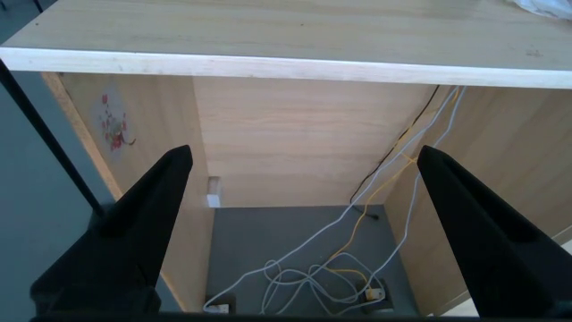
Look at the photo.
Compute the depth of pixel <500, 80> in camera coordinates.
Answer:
roughly 23.9 cm
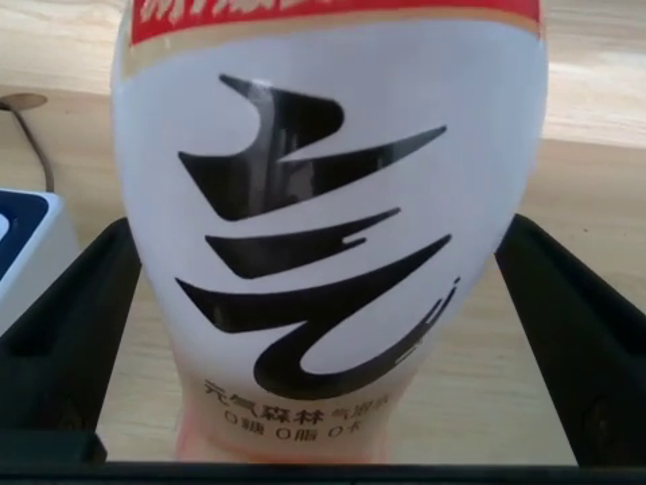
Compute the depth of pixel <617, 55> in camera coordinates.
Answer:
roughly 41.0 cm
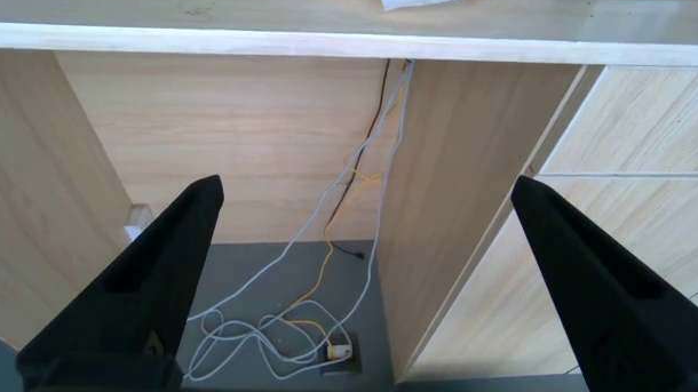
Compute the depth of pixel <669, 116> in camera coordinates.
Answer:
roughly 34.8 cm
